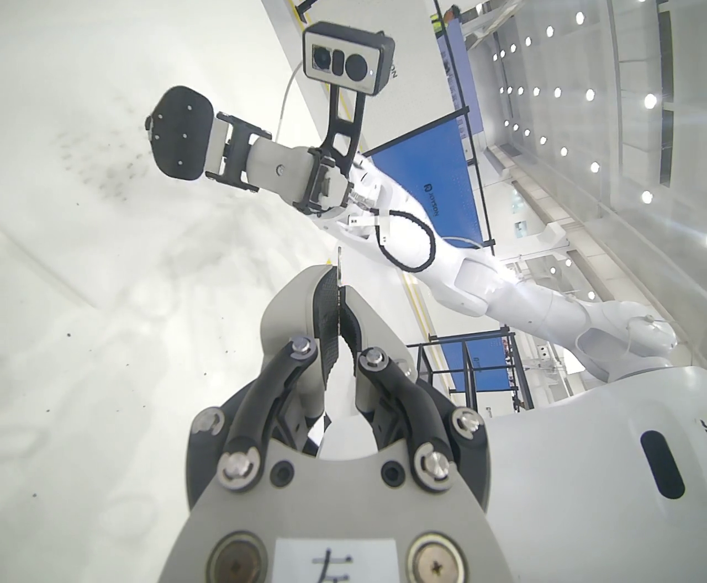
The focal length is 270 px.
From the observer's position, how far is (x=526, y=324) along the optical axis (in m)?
0.454

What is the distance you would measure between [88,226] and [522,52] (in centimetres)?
748.1

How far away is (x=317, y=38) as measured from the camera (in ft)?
0.602

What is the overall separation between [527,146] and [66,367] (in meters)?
7.710

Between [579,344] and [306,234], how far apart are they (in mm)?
515

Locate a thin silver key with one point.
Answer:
[339,266]

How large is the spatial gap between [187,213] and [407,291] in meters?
3.970

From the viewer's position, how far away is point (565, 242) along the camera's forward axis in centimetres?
516.0

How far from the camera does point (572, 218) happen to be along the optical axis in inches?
204.50

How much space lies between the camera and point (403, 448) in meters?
0.066

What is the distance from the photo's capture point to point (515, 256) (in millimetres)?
5560

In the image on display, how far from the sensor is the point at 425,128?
2542mm

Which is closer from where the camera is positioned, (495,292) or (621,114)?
(495,292)

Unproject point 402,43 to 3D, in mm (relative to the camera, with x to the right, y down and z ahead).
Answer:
(497, -2107, 2122)

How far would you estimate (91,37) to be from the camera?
0.206 meters

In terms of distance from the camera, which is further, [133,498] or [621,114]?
[621,114]

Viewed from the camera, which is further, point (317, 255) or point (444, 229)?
point (444, 229)

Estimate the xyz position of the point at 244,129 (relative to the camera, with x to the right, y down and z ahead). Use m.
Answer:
(-0.075, -0.123, 0.196)
